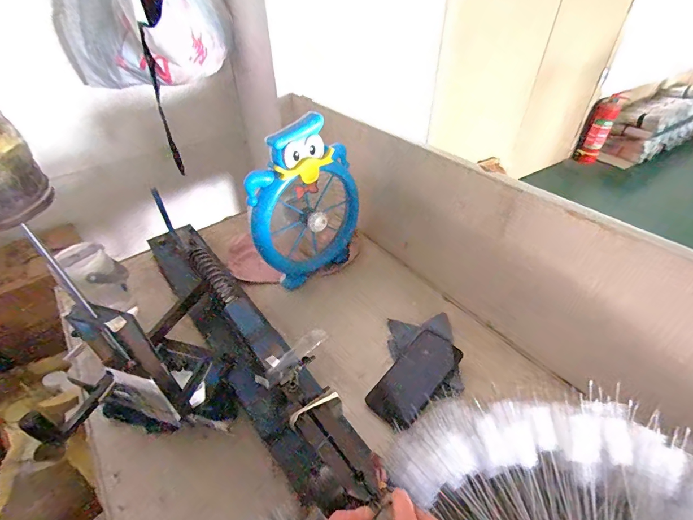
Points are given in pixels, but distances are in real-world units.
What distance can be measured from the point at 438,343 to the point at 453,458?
8.49 inches

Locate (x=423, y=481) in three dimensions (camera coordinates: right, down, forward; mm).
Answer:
(84, 240, 390)

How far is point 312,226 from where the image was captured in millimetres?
673

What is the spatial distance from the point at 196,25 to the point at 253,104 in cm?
43.3

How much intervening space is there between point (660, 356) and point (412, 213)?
445mm

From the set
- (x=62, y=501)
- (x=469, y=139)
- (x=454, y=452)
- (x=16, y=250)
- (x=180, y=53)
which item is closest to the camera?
(x=454, y=452)

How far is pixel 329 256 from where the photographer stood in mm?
776

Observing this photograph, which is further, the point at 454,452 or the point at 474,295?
the point at 474,295

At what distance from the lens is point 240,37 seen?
3.178 feet

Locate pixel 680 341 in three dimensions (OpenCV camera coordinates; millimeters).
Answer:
(393, 95, 421)

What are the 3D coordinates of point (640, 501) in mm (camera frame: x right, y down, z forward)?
(279, 229, 340)

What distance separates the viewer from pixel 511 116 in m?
2.07

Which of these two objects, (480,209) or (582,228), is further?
(480,209)

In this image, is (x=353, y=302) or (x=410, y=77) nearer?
(x=353, y=302)

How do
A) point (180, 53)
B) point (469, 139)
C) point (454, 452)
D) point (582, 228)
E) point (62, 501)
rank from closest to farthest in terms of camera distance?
1. point (454, 452)
2. point (582, 228)
3. point (62, 501)
4. point (180, 53)
5. point (469, 139)

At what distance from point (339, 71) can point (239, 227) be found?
615 millimetres

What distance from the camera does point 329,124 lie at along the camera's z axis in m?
0.77

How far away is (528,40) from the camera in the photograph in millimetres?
1766

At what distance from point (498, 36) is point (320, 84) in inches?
43.74

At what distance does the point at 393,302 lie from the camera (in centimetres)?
76.4

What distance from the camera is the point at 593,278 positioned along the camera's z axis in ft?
1.55

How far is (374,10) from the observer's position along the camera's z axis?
1.11 metres

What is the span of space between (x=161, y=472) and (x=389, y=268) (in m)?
0.53
